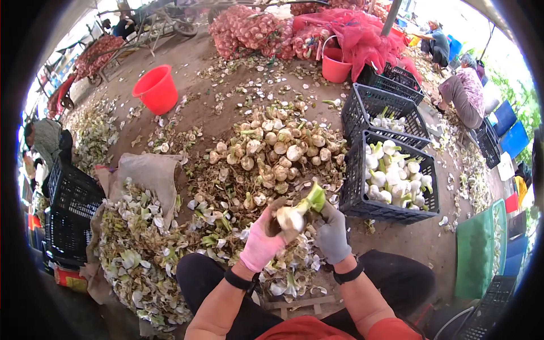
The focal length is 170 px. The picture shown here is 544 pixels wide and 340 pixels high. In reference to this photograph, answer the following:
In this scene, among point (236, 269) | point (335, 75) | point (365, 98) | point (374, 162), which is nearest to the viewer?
point (236, 269)

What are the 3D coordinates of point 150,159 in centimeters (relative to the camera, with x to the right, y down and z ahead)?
(-69.3, -4.2, 72.1)

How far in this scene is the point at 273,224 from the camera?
1.127 feet

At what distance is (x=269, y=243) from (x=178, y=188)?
2.242 ft

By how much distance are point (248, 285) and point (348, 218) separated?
592 mm

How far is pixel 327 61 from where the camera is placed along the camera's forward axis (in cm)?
96.4

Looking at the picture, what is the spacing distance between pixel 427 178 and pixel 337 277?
0.634m

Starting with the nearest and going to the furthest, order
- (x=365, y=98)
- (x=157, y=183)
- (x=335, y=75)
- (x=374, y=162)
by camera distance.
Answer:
(x=374, y=162) < (x=157, y=183) < (x=365, y=98) < (x=335, y=75)

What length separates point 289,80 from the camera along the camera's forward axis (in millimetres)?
1098

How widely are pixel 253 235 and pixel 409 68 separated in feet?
5.376

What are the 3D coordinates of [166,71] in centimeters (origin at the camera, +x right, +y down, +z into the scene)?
(-71.7, -60.0, 77.9)

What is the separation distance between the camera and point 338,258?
27.8cm

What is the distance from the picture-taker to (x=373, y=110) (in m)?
0.921

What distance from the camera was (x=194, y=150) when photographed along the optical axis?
0.852m

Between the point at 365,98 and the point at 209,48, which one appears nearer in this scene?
the point at 365,98

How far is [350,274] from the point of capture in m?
0.276

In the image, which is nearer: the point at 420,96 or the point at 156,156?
the point at 156,156

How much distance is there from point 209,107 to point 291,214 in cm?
92.7

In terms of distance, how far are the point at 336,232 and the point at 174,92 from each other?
1.180 m

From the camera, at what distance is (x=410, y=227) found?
0.705 meters

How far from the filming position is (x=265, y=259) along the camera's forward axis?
273mm

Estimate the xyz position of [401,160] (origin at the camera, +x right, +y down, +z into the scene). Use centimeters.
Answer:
(55.2, -3.0, 66.4)

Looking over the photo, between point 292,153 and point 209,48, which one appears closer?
point 292,153
